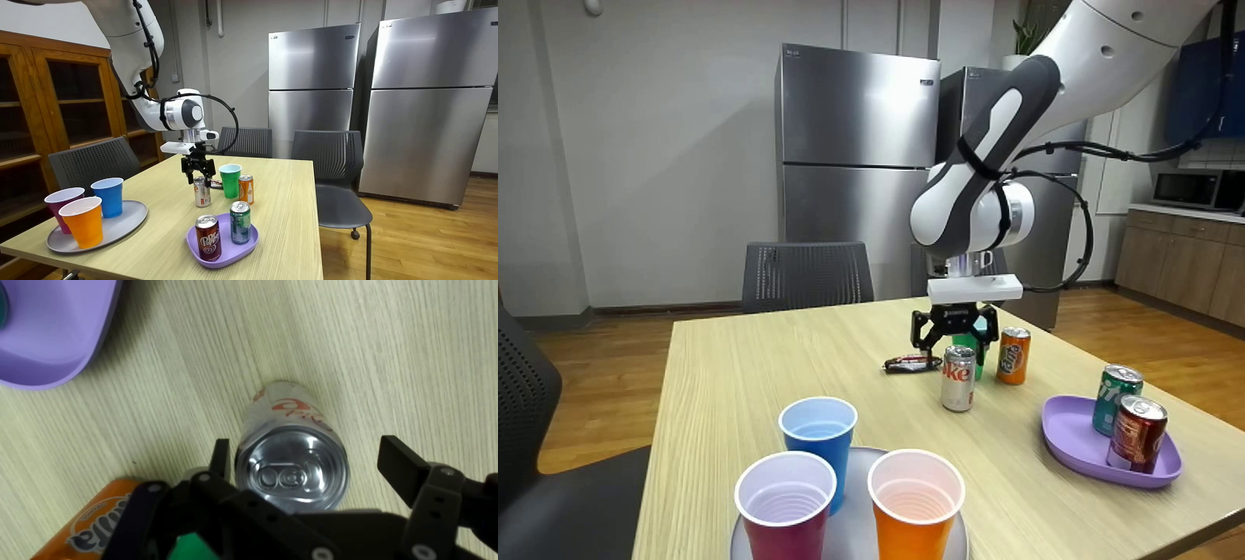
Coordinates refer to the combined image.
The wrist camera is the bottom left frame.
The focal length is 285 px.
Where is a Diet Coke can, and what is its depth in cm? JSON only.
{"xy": [289, 450], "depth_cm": 13.1}
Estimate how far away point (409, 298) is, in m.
0.205
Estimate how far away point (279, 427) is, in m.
0.132
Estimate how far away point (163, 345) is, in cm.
22.7
